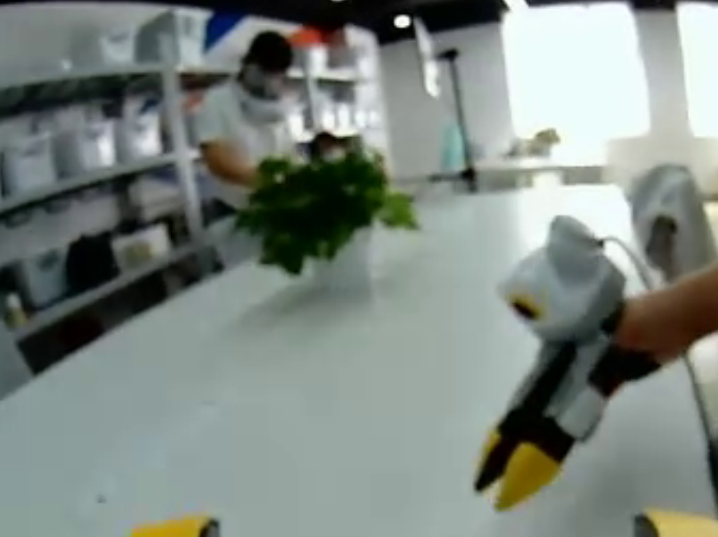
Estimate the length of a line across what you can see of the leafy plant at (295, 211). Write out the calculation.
Real span ≈ 29.3 cm
Endpoints: (246, 230), (386, 177)
Span in pixels = √((386 - 246)² + (230 - 177)²) = 150 px
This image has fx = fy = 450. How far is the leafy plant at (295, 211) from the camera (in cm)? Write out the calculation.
Distance = focal length × real span / span in pixels = 450 × 29.3 / 150 = 87.9 cm
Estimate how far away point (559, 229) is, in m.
0.29
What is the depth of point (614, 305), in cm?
29.5
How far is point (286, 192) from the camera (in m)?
0.83
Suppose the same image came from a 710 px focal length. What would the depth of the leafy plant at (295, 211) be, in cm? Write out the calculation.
Distance = focal length × real span / span in pixels = 710 × 29.3 / 150 = 138.7 cm
